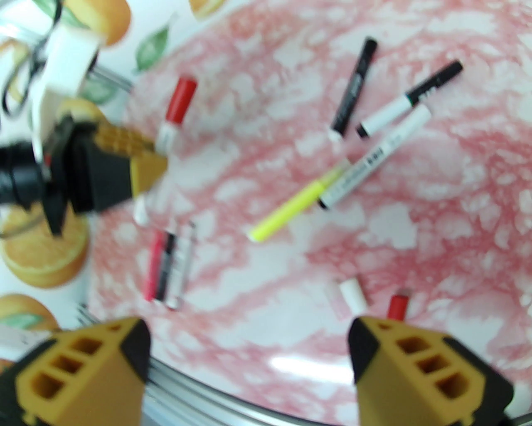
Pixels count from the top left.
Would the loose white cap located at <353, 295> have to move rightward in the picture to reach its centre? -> no
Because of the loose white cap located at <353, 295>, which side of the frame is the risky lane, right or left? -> right
